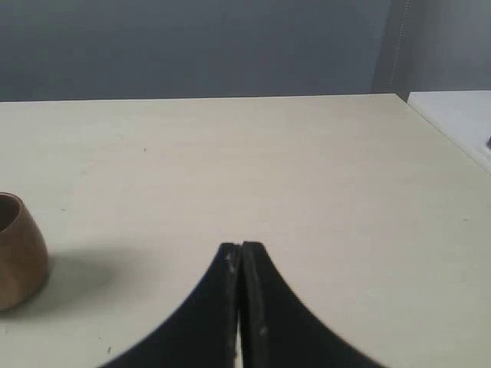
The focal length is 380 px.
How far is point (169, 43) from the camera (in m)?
0.854
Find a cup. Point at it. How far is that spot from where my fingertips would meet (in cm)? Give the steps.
Where the fingertips would meet: pixel (242, 268), depth ≈ 12.0 cm
Cup: pixel (23, 247), depth ≈ 29.0 cm
Forward = object depth − fingertip depth = 29.0 − 12.0 = 17.0 cm
Right of the fingertips ≈ -16.7 cm
Down from the fingertips ≈ 2.8 cm
Total distance = √(forward² + right² + down²) = √(17.0² + (-16.7)² + 2.8²) = 24.0 cm
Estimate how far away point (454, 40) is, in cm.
95.2
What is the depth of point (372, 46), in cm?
93.9
